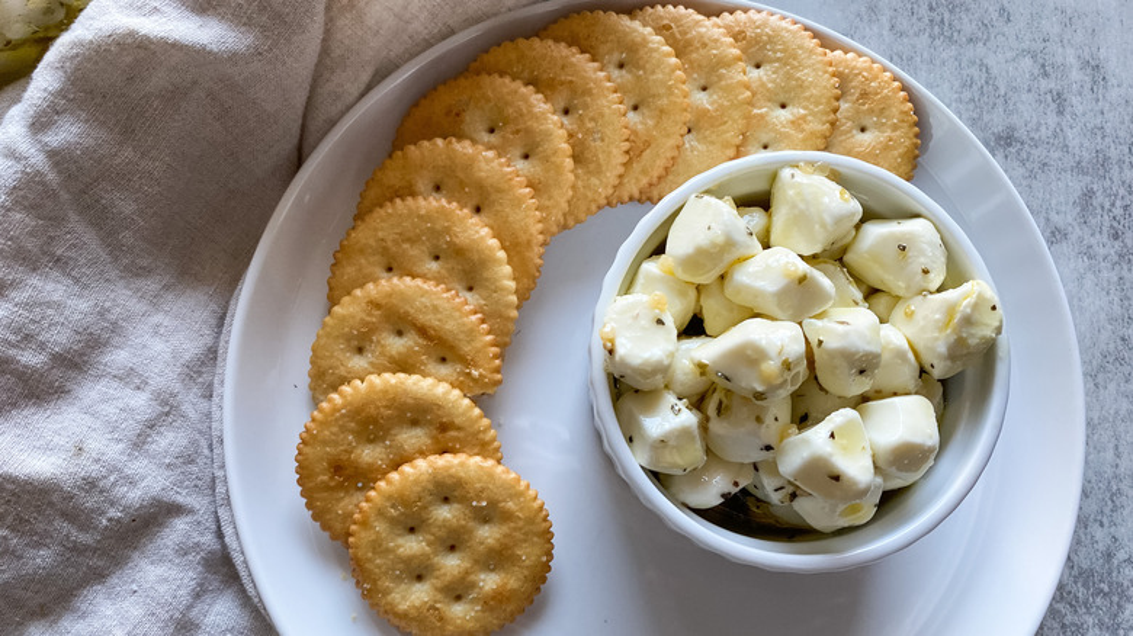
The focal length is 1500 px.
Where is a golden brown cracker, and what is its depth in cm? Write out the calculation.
Position in the image: (381, 439)
Edge pixels: (298, 479), (469, 400)
Size in the image = √((469 - 298)² + (479 - 400)²) = 188 px
True size ≈ 4.4 cm
Distance from the camera = focal length × true size / size in the image = 1500 × 4.4 / 188 = 35.1 cm
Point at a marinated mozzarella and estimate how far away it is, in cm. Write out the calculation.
Position in the image: (792, 352)
Edge pixels: (620, 389), (998, 311)
Size in the image = √((998 - 620)² + (389 - 311)²) = 386 px
True size ≈ 8.3 cm
Distance from the camera = focal length × true size / size in the image = 1500 × 8.3 / 386 = 32.3 cm
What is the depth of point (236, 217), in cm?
36.9
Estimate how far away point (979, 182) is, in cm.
37.4
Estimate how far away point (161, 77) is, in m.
0.35
